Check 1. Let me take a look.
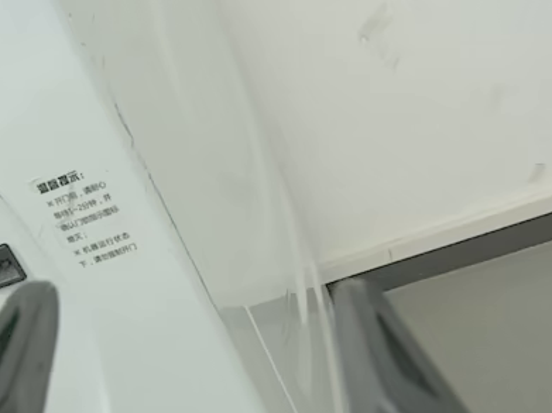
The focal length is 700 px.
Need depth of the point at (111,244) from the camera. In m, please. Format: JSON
{"answer_m": 0.317}
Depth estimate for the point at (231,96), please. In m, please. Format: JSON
{"answer_m": 0.668}
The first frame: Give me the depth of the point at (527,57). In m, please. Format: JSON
{"answer_m": 0.924}
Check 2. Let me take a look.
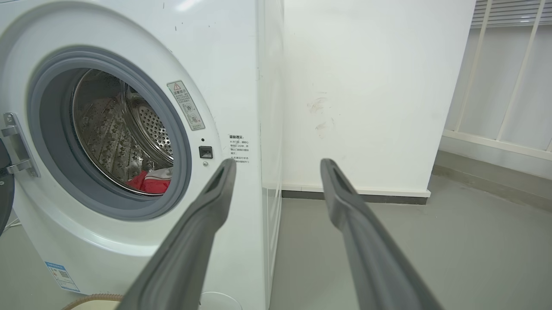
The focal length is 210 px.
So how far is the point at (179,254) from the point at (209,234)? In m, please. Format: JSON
{"answer_m": 0.015}
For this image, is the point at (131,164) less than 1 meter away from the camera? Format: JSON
{"answer": true}
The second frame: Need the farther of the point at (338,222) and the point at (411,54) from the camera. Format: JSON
{"answer": "point at (411,54)"}
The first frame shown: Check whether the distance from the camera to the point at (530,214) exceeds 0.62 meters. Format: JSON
{"answer": true}
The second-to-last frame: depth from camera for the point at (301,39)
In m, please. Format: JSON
{"answer_m": 0.907}
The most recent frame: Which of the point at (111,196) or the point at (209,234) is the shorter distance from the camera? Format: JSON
{"answer": "point at (209,234)"}
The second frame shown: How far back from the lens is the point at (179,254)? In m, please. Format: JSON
{"answer_m": 0.063}
